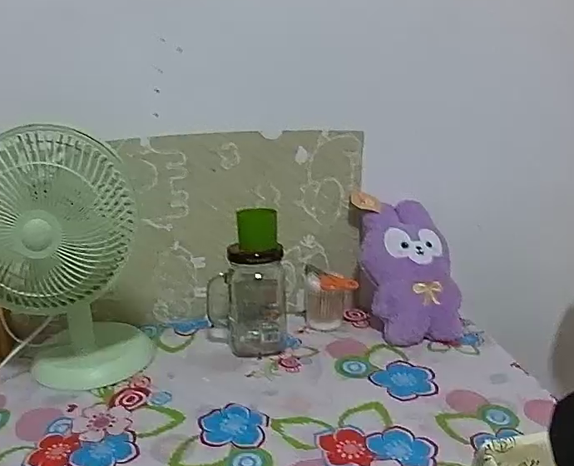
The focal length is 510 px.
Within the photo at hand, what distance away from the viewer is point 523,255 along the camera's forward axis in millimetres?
869

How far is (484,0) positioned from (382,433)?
69.5 centimetres

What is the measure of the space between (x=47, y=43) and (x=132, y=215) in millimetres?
330

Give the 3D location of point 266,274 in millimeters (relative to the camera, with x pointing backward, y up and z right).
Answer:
(-639, -51, -25)

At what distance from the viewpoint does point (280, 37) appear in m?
0.71

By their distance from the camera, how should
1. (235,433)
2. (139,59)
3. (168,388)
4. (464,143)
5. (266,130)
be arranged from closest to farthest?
(235,433)
(168,388)
(139,59)
(266,130)
(464,143)

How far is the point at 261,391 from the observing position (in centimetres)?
56.7

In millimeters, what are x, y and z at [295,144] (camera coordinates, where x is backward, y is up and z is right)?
(-751, 131, 14)

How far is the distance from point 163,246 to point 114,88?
245 mm

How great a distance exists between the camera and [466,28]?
75.7 centimetres

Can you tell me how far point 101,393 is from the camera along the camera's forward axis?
1.846 ft

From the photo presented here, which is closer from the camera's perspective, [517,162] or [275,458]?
[275,458]

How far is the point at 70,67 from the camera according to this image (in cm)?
65.7

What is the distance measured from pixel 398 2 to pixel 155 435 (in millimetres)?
692

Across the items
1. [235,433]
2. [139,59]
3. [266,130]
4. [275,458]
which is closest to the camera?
[275,458]

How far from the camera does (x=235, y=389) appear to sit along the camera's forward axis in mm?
572

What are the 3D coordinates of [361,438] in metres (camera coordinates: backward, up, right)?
(-0.480, -0.202, 0.077)

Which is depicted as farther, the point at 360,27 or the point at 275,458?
the point at 360,27

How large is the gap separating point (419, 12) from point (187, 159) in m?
0.43

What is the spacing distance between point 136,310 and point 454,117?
588 millimetres

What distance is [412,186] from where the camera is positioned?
31.44 inches

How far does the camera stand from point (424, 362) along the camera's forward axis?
24.90 inches

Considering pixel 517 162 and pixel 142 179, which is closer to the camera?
pixel 142 179
